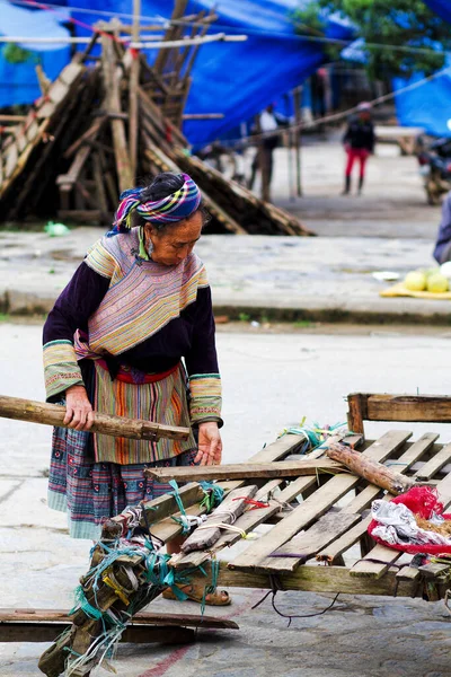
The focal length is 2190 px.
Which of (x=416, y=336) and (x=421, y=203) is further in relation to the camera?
(x=421, y=203)

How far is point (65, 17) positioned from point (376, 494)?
2266 centimetres

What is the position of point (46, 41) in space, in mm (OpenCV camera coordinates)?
(-1981, -3293, 24312)

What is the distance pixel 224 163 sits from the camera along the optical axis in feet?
153

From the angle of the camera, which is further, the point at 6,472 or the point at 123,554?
the point at 6,472

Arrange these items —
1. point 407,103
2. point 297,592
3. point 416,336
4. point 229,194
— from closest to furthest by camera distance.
1. point 297,592
2. point 416,336
3. point 229,194
4. point 407,103

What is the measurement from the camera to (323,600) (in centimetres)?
763

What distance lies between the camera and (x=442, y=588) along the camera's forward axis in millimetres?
5238

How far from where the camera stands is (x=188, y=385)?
726 centimetres

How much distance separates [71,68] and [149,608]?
18690 millimetres

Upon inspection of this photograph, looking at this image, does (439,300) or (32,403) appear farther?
(439,300)

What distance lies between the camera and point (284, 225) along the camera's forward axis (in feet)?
85.3

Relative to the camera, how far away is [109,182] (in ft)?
87.4

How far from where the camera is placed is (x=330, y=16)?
104 ft

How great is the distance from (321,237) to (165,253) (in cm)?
1871

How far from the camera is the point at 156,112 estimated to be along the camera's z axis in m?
26.8

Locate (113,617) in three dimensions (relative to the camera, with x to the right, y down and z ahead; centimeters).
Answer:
(-28, 71, 557)

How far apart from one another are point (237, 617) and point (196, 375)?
844 mm

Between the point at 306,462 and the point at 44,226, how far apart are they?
20064mm

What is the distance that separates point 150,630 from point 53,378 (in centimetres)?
82

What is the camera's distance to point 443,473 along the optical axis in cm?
721

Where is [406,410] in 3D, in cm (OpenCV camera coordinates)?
(63, 25, 763)

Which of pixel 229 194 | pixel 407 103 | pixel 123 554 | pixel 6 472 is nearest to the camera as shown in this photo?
pixel 123 554
